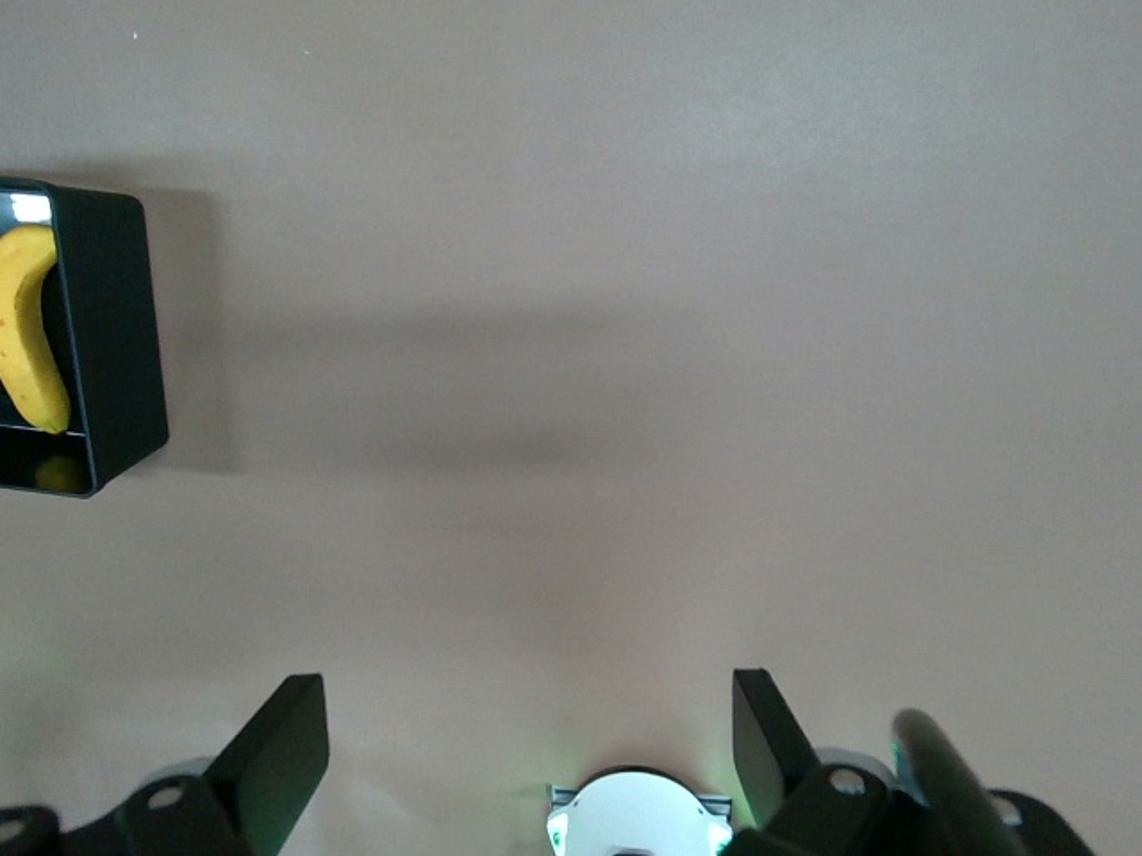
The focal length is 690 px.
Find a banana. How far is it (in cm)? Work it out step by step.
Location: (29, 373)
Edges: (20, 225), (38, 426)
Span in pixels = √((38 - 20)² + (426 - 225)²) = 202 px
Physical span ≈ 16.8 cm
Distance from the camera = focal length · physical span / span in pixels = 690 · 16.8 / 202 = 57.4 cm
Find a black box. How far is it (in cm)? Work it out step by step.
Location: (100, 329)
Edges: (84, 189), (84, 496)
Span in pixels = 496 - 189 = 307 px
Physical span ≈ 24.4 cm
Distance from the camera = focal length · physical span / span in pixels = 690 · 24.4 / 307 = 54.8 cm
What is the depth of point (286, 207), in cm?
55.5
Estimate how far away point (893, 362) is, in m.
0.538
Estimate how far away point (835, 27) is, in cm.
47.3
